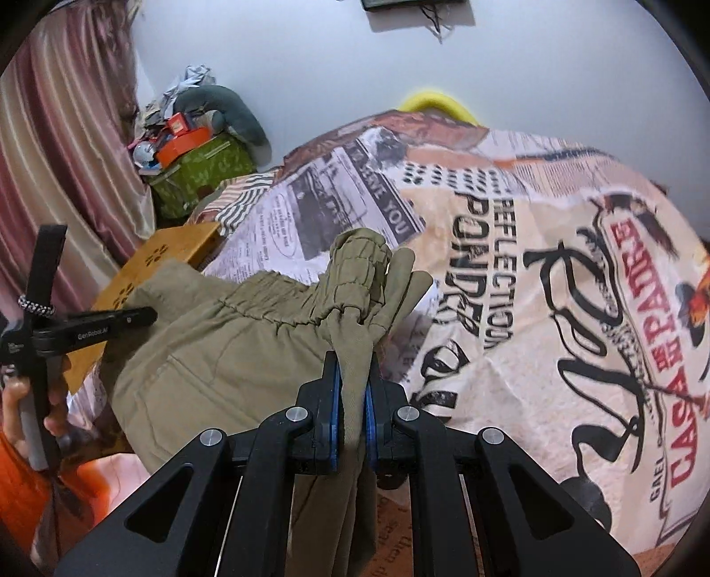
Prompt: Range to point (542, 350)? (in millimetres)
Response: 129

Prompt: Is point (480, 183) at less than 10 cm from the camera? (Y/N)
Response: N

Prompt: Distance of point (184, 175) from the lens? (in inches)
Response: 41

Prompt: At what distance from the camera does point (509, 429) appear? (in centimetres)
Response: 12

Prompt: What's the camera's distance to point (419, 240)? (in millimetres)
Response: 280

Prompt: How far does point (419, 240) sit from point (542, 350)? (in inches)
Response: 7

